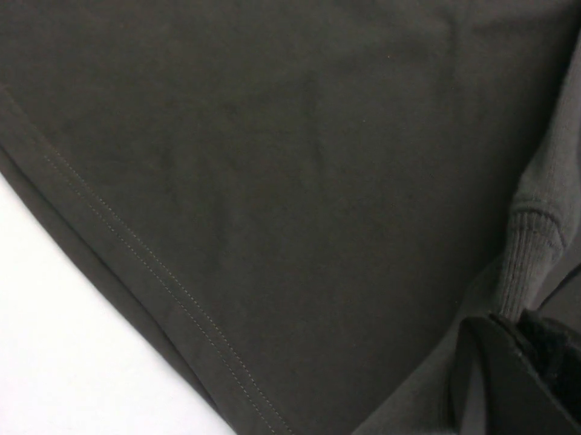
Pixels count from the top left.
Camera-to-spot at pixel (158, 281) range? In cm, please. 30.1 cm.
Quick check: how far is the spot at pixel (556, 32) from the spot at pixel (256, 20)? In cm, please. 18.1 cm.
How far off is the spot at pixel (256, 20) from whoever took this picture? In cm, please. 33.8 cm.
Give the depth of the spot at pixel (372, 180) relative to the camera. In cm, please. 31.1 cm.
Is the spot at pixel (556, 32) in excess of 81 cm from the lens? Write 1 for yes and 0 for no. 0
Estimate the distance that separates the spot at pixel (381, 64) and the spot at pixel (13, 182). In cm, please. 22.6 cm.
